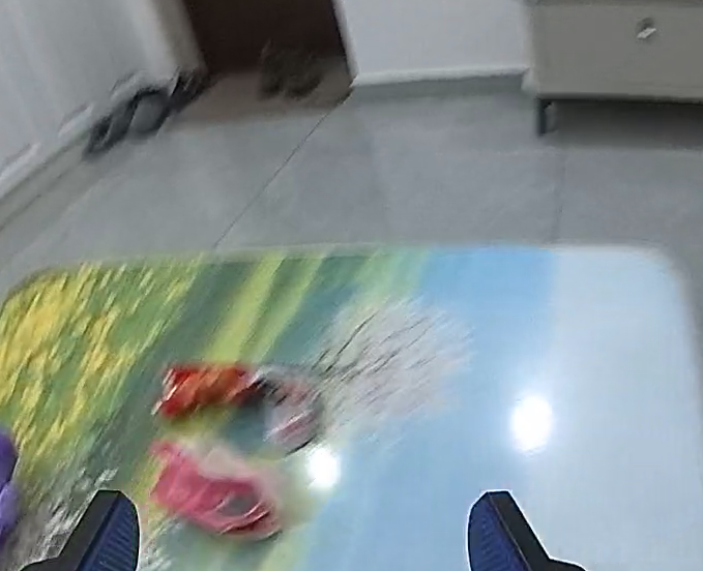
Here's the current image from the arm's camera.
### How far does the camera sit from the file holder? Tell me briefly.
This photo doesn't show any file holder.

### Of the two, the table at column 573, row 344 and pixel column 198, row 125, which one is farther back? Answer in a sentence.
Comparing pixel column 198, row 125 and the table at column 573, row 344, the more distant object is pixel column 198, row 125.

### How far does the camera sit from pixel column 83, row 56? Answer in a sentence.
From the viewpoint of this photo, pixel column 83, row 56 is 2357 mm away.

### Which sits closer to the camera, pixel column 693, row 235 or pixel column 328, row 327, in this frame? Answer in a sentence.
Looking at pixel column 693, row 235 and pixel column 328, row 327, what sits nearer the lens is pixel column 328, row 327.

